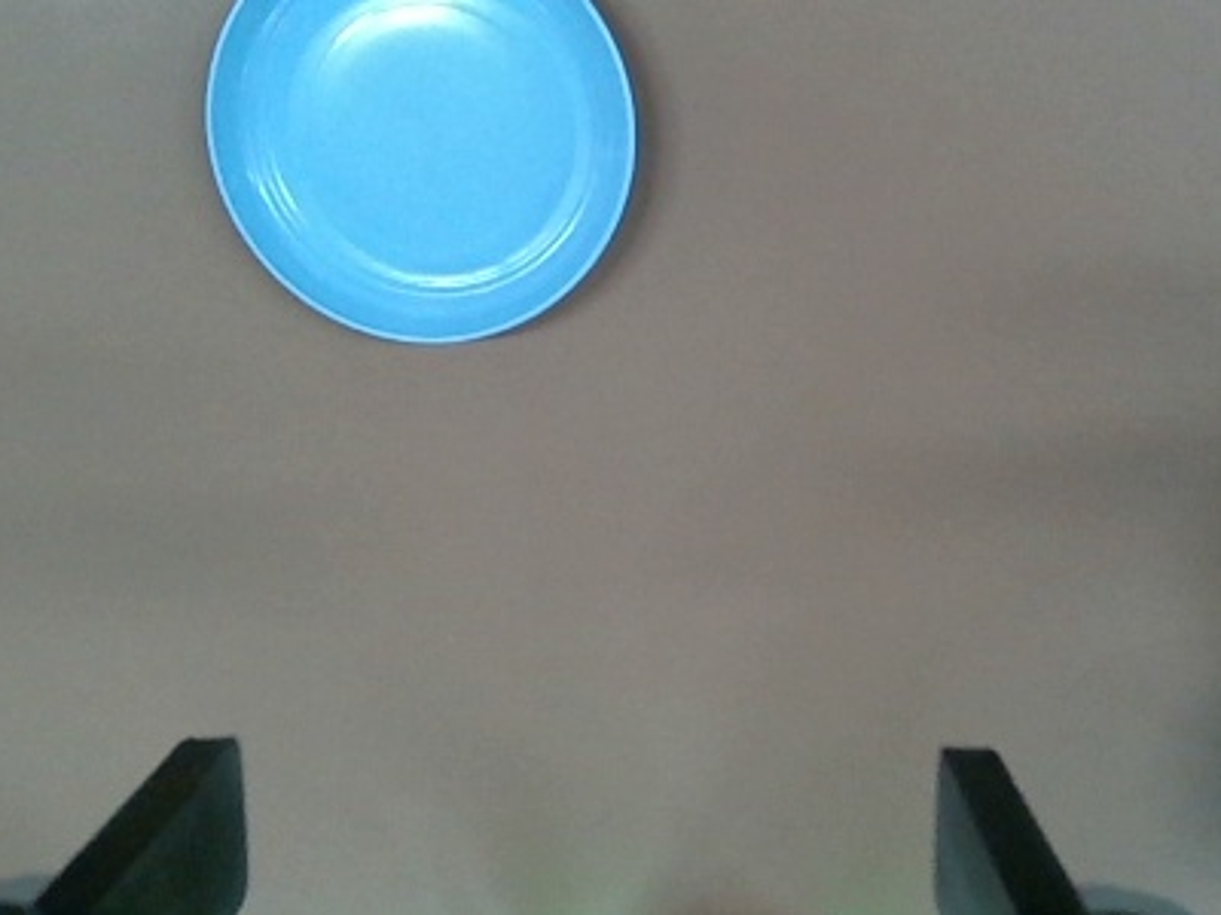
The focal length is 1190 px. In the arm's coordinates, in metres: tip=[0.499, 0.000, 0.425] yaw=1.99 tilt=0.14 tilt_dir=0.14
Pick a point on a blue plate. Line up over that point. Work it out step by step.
Blue plate: pixel (422, 126)
Spot straight below the gripper: (683, 247)
Gap right in the image ~ -0.123 m
Gap up in the image ~ 0.060 m
Image right, in the arm's axes = (cos(yaw), sin(yaw)) = (cos(1.99), sin(1.99)) = (-0.407, 0.913)
Image up, in the arm's axes = (-sin(yaw), cos(yaw)) = (-0.913, -0.407)
Move = gap right * image right + gap up * image up = -0.123 * (-0.407, 0.913) + 0.060 * (-0.913, -0.407) = (-0.005, -0.137) m
Goal = tip + move = (0.499, 0.000) + (-0.005, -0.137) = (0.494, -0.137) m
Distance to move = sqrt((-0.005)**2 + (-0.137)**2) = 0.137 m
Already lined up (within 0.02 m)? 0.137 >= 0.02, so no
